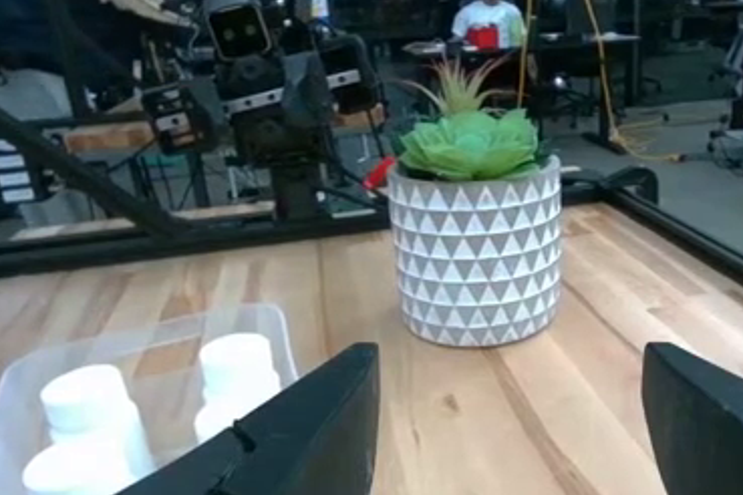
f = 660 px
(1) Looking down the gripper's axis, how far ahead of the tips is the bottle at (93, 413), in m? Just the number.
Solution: 0.15
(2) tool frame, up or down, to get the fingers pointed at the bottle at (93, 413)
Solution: down
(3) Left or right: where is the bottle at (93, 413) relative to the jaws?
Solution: left
